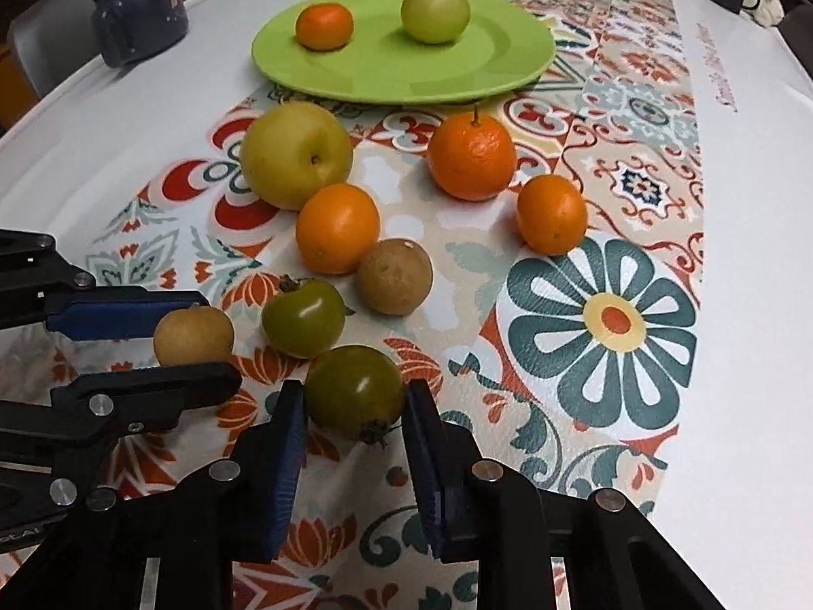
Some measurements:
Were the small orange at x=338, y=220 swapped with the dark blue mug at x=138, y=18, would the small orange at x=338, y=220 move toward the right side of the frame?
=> no
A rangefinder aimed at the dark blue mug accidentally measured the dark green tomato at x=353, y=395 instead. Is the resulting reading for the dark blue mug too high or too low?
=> too low
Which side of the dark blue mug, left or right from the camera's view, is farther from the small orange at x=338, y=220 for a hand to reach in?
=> left
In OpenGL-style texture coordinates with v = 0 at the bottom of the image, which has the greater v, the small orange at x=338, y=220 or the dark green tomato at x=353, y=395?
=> the small orange
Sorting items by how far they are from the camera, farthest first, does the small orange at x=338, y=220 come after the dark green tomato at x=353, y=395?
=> no
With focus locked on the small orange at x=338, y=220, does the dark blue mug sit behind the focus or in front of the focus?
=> behind the focus
